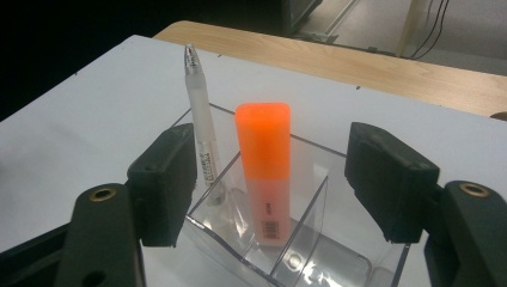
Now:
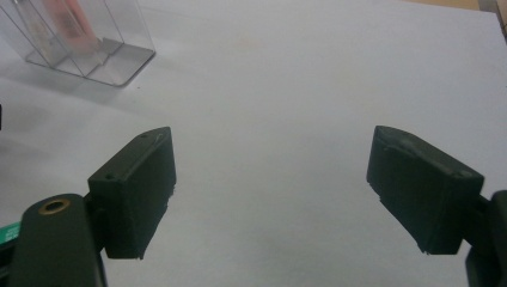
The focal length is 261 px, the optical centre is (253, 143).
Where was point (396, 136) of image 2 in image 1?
on the gripper
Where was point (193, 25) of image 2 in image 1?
hidden
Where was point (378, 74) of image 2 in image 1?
out of view
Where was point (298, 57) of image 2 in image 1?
out of view
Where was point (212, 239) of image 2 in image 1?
out of view
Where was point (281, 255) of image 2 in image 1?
out of view
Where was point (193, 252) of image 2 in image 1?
out of view
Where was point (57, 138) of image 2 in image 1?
out of view
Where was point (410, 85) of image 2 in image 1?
out of view
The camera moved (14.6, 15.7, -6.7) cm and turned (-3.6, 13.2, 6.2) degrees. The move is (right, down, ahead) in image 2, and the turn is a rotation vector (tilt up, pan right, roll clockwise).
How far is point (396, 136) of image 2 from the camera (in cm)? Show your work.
In image 1: it moves with the camera, so can't triangulate
Estimated depth ≈ 8.4 cm
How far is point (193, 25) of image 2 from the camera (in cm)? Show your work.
In image 1: hidden, so can't triangulate
Estimated depth ≈ 29.2 cm
